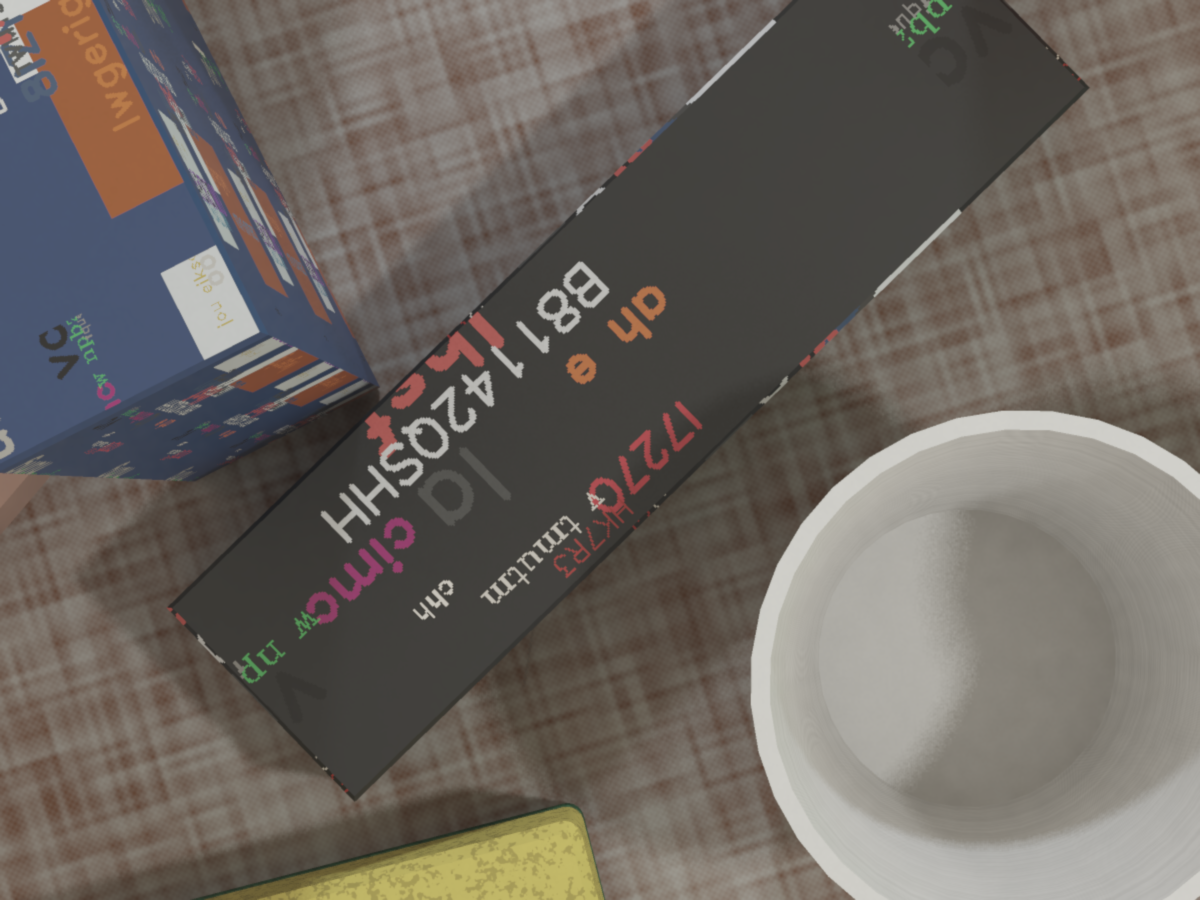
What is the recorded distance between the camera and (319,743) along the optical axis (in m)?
0.527

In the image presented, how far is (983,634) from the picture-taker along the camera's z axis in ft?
1.829

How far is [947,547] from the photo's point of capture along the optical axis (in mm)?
558

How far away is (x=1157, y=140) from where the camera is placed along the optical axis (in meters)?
0.563

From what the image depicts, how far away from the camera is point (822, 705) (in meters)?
0.551

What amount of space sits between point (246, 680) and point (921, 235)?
142 mm

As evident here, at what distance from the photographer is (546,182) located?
22.18 inches

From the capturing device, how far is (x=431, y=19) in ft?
1.850

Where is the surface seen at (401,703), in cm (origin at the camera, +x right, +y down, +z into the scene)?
(-3.5, 4.4, 52.7)

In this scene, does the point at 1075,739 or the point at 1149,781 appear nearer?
the point at 1149,781

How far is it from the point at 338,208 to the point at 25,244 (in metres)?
0.183

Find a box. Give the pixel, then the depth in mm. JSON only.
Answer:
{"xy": [616, 364], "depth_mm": 528}

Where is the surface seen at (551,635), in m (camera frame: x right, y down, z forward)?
(-0.009, 0.035, 0.562)

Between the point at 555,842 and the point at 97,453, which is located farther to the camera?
the point at 555,842

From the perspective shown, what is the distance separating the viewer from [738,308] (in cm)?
52.8

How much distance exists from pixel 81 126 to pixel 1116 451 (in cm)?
18.3

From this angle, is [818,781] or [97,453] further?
[818,781]

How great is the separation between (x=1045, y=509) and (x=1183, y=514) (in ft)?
0.173
